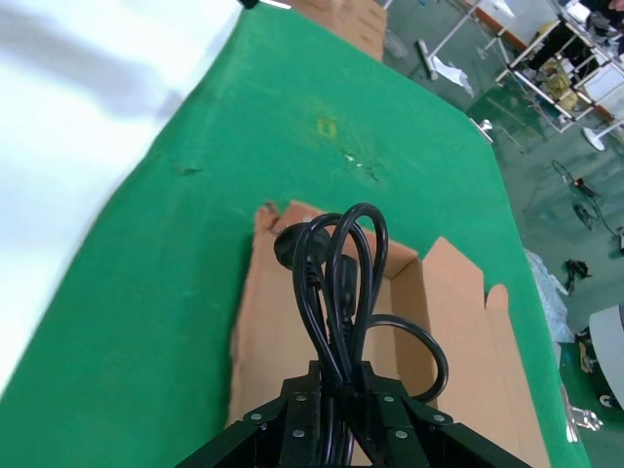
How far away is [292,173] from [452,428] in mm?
429

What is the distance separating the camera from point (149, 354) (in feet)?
1.019

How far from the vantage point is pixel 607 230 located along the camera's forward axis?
3391 mm

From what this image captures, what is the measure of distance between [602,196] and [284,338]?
4533mm

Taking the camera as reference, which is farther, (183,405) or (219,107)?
(219,107)

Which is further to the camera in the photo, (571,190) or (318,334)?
(571,190)

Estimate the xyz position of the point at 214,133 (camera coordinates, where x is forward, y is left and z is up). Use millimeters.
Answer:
(468, 122, 127)

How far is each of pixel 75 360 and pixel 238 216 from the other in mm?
205

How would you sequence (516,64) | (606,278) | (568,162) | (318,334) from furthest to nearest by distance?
(516,64)
(568,162)
(606,278)
(318,334)

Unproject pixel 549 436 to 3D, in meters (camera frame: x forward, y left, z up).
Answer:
(0.492, -0.307, -0.261)

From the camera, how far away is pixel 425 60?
3314 millimetres

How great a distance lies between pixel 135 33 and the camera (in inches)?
19.30

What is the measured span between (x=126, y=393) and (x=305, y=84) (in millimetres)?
518

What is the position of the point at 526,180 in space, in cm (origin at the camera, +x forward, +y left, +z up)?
(309.0, -173.4, 45.2)

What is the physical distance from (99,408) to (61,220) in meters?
0.162

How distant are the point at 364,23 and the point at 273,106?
156.7 centimetres

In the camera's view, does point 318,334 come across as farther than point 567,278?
No

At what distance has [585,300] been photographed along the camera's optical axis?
2516mm

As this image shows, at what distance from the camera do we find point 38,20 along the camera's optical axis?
1.393 ft

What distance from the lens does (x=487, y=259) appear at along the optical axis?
0.632m

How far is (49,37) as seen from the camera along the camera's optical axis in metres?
0.420

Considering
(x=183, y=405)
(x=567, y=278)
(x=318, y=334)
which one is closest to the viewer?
(x=318, y=334)

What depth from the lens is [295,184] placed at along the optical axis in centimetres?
49.6
